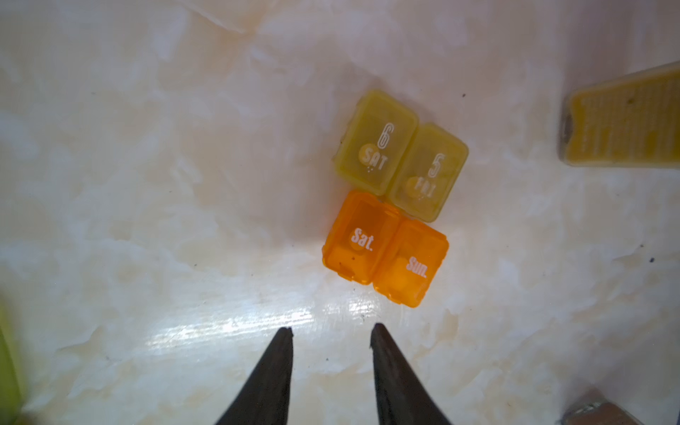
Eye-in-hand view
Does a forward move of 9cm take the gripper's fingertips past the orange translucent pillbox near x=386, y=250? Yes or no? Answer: Yes.
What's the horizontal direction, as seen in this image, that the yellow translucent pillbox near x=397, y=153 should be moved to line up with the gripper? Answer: Left.
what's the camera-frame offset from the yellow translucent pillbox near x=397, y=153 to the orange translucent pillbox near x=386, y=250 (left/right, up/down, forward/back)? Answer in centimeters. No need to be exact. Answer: Left by 0cm / down by 5cm / forward by 0cm.
